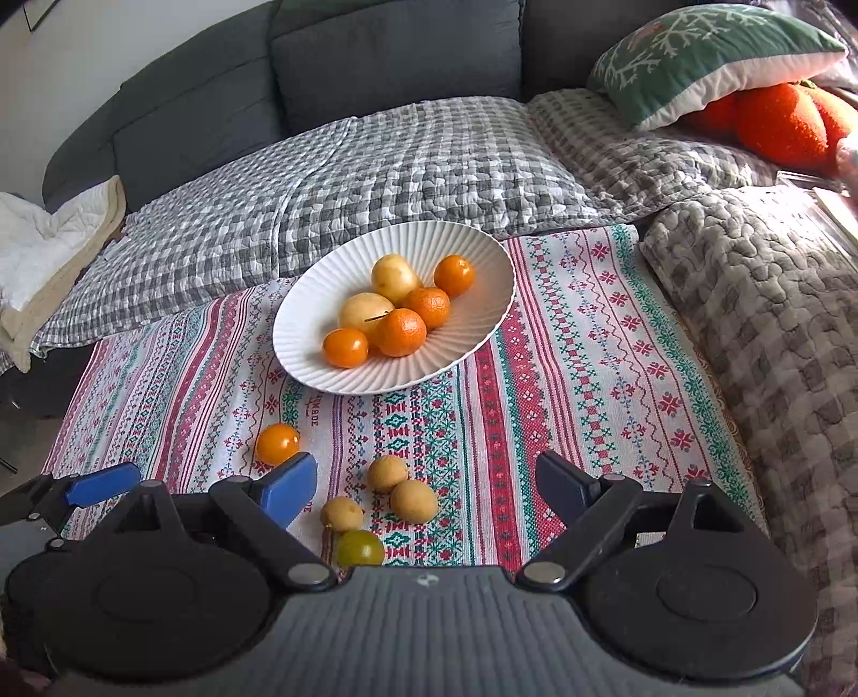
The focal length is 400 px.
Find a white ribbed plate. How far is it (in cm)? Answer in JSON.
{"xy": [317, 296], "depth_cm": 36.7}
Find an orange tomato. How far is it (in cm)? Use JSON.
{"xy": [278, 441], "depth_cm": 27.8}
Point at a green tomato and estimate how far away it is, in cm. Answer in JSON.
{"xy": [359, 545], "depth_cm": 21.1}
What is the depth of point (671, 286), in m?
0.296
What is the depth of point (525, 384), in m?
0.270
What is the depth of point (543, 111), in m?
0.611
